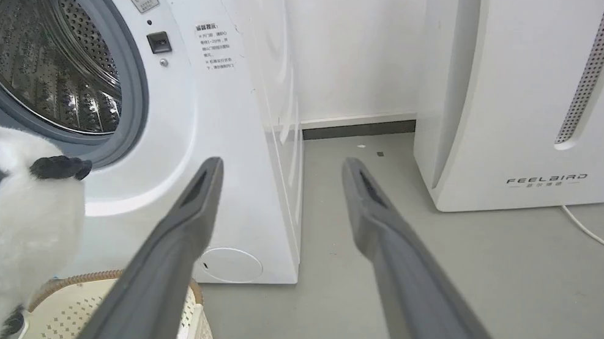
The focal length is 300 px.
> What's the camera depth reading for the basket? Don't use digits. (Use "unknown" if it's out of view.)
fifty centimetres
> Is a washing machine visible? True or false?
true
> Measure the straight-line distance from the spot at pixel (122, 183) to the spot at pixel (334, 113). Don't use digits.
sixty-five centimetres
